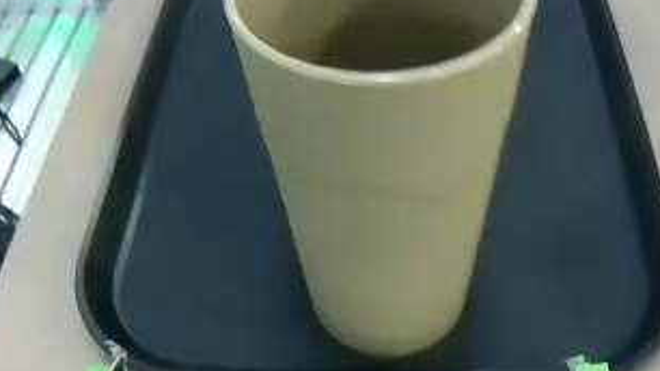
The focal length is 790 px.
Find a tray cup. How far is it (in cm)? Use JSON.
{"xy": [378, 20], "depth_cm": 26.8}
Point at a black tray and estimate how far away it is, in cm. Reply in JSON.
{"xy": [190, 283], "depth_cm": 34.1}
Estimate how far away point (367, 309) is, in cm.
28.6
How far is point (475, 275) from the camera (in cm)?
33.2
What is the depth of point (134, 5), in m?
0.485
